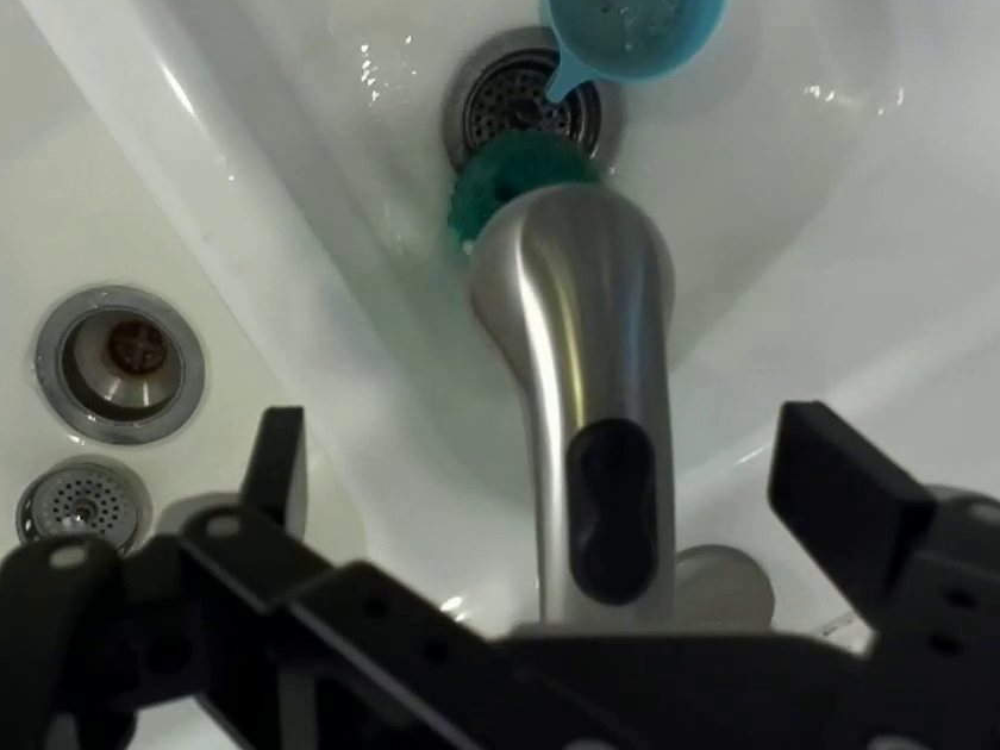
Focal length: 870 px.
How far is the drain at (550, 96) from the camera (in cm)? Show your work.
Real span ~ 11.0 cm
Opposite edges: (445, 101), (620, 93)
Apparent span = sqrt((620 - 445)**2 + (101 - 93)**2) = 175 px
Distance = focal length * real span / apparent span = 870 * 11.0 / 175 = 54.7 cm
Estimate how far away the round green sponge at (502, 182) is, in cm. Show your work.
Real span ~ 8.4 cm
Opposite edges: (450, 211), (573, 145)
Apparent span = sqrt((573 - 450)**2 + (211 - 145)**2) = 140 px
Distance = focal length * real span / apparent span = 870 * 8.4 / 140 = 52.2 cm
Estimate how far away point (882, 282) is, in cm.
44.3
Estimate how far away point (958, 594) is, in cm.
9.2
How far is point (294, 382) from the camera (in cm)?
41.6
